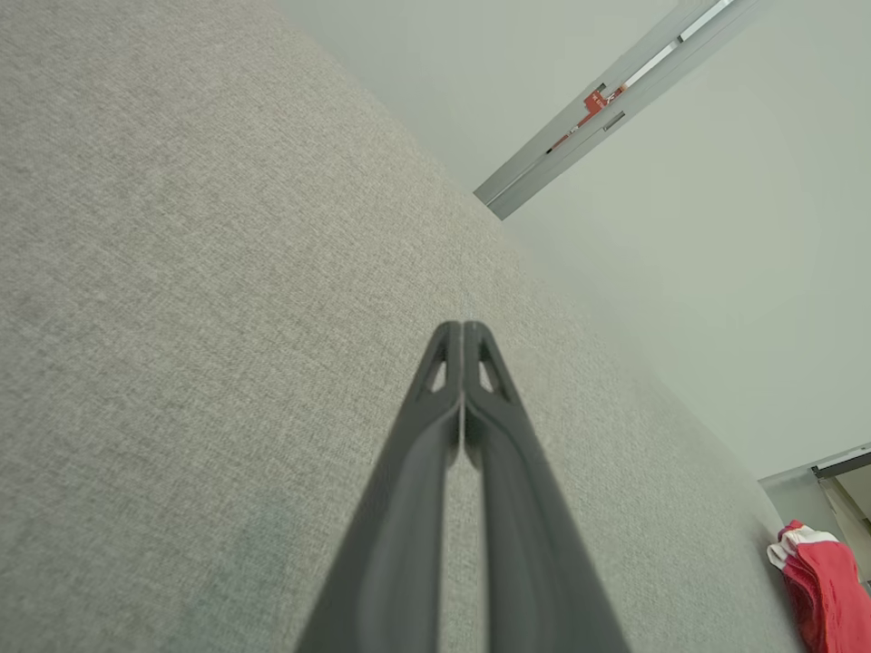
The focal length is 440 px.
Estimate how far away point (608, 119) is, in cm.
64.6
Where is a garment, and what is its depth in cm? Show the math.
Position in the image: (829, 589)
Edge pixels: (792, 606), (859, 578)
Apparent size = √((859 − 792)² + (606 − 578)²) = 73 px
Physical size ≈ 6.9 cm
Depth = focal length × physical size ÷ apparent size = 440 × 6.9 ÷ 73 = 41.6 cm
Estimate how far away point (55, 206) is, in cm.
14.7
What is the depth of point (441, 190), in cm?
35.6
